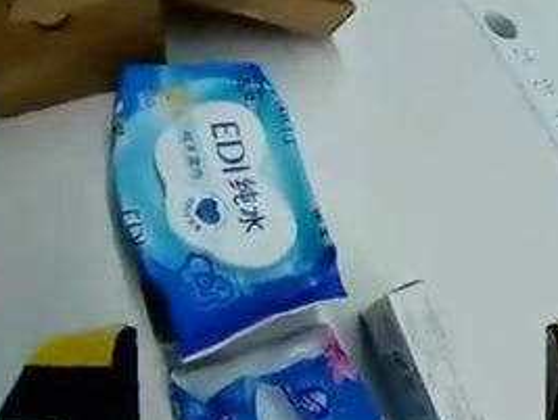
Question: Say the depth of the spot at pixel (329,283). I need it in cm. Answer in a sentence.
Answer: The range from the camera to the spot at pixel (329,283) is 24.0 centimeters.

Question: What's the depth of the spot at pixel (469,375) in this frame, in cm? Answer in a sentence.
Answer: The distance from the camera to the spot at pixel (469,375) is 26.3 centimeters.

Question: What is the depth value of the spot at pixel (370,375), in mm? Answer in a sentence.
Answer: The range from the camera to the spot at pixel (370,375) is 261 millimeters.

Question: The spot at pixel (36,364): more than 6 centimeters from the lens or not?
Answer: yes

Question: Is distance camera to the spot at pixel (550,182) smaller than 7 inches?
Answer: no

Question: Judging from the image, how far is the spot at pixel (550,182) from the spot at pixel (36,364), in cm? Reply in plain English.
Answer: Straight-line distance, the spot at pixel (550,182) to the spot at pixel (36,364): 37.9 centimeters.

